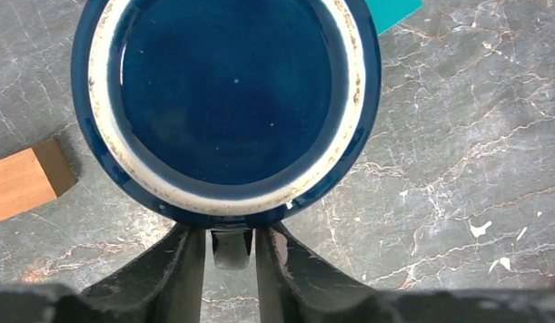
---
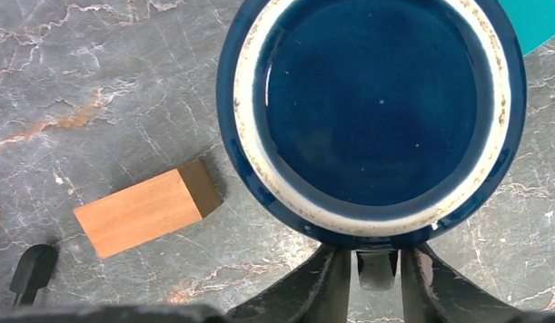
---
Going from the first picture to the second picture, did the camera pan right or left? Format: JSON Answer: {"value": "left"}
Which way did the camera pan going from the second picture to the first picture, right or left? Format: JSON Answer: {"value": "right"}
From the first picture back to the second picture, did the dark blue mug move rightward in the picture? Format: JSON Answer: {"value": "yes"}
